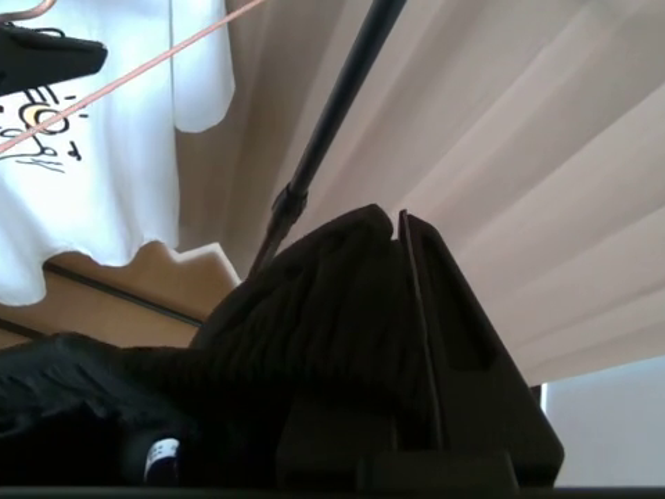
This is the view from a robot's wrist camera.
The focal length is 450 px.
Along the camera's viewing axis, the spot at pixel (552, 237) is 0.820 m out.
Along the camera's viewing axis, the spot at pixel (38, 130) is 0.580 m out.
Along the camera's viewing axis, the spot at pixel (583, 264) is 0.861 m out.
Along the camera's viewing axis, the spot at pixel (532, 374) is 1.362 m out.
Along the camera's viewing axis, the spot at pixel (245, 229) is 1.139 m out.
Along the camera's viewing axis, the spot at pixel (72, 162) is 0.641 m out.
